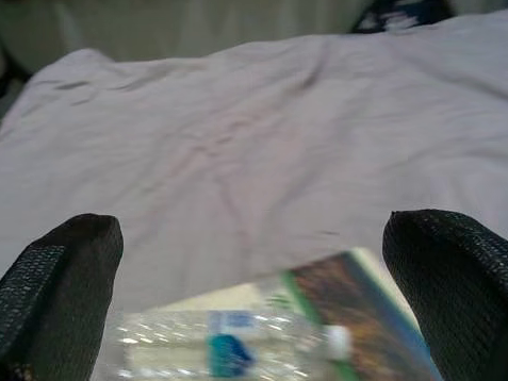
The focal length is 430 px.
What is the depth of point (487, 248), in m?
0.07
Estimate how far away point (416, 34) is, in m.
1.03
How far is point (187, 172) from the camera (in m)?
0.64
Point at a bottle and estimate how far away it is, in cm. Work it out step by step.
Location: (272, 345)
Endpoints: (124, 346), (349, 346)
Span in pixels = 349 - 124 = 225 px
Physical span ≈ 20.6 cm
Distance from the camera = focal length × physical span / span in pixels = 430 × 20.6 / 225 = 39.4 cm
